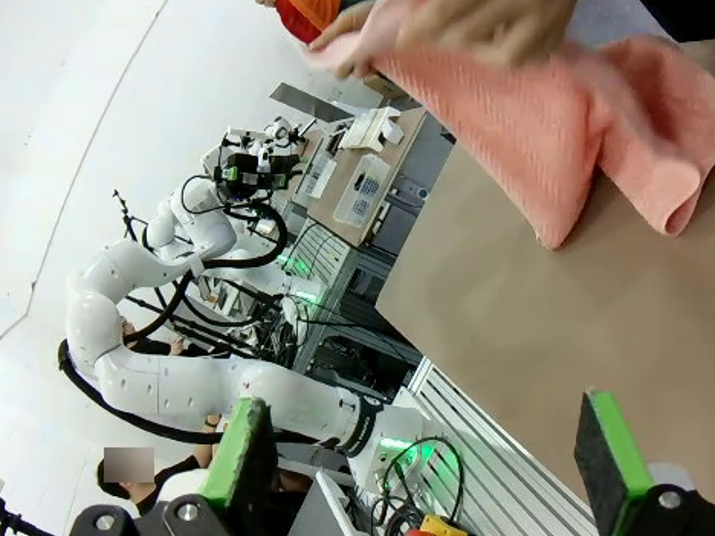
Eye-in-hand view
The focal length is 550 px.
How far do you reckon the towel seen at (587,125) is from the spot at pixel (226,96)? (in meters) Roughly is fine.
Around 3.8 meters.
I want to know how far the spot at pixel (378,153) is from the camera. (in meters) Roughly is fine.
Around 2.4 meters.
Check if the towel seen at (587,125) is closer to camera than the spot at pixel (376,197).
Yes.
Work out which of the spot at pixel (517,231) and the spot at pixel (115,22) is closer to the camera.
The spot at pixel (517,231).
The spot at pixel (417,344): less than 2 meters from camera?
Yes.
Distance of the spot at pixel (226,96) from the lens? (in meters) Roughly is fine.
Around 4.0 meters.
